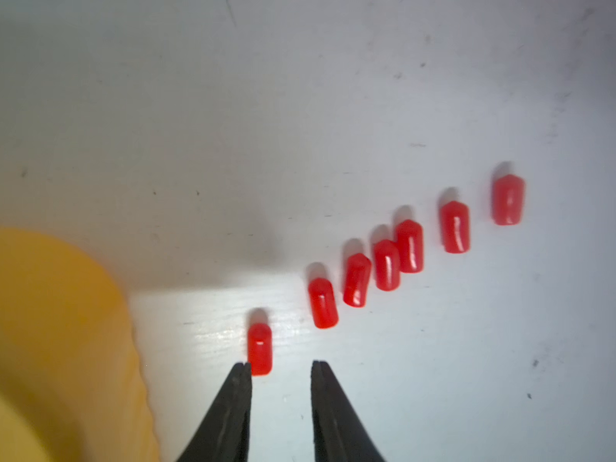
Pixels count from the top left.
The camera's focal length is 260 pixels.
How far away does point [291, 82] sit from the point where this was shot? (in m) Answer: ~0.105 m
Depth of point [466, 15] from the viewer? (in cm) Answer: ~11.9 cm
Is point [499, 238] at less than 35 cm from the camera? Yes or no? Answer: yes
